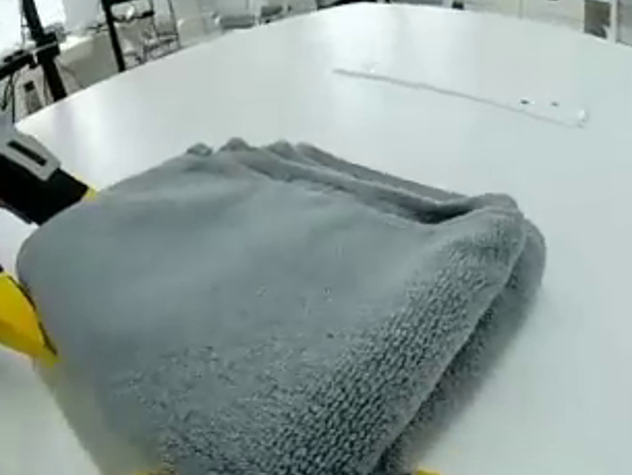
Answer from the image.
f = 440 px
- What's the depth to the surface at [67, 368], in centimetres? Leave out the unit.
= 17.8
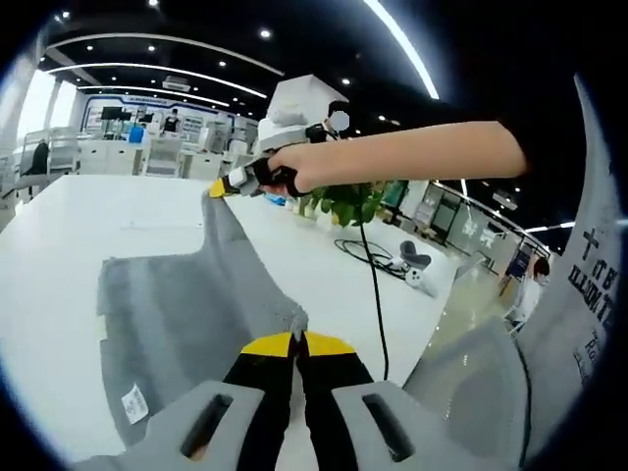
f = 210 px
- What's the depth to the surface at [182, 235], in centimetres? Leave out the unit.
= 44.2
